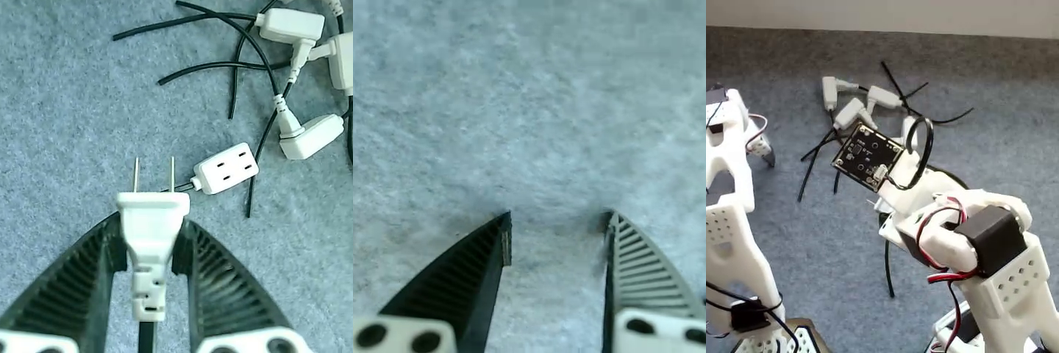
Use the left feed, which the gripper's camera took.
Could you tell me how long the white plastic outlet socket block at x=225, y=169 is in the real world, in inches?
Around 2.2 inches, longest side.
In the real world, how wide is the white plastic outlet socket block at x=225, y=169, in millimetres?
About 30 millimetres.
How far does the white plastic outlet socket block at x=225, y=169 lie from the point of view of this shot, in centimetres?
I'd say 28.7 centimetres.
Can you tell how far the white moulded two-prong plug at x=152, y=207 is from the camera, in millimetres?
The white moulded two-prong plug at x=152, y=207 sits about 121 millimetres away.
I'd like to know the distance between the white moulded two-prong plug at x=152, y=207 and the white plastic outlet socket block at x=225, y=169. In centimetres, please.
Around 17.4 centimetres, point to point.
